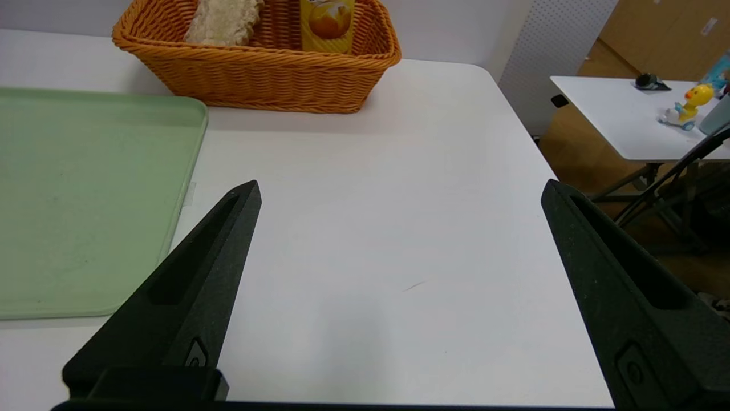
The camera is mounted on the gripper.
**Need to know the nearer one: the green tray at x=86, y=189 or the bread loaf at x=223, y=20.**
green tray

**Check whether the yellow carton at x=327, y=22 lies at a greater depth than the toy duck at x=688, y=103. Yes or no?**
No

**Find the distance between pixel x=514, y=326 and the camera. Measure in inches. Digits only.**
11.6

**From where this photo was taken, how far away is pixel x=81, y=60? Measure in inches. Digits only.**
18.9

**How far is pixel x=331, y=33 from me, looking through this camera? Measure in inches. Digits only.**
16.8

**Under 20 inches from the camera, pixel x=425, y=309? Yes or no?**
Yes

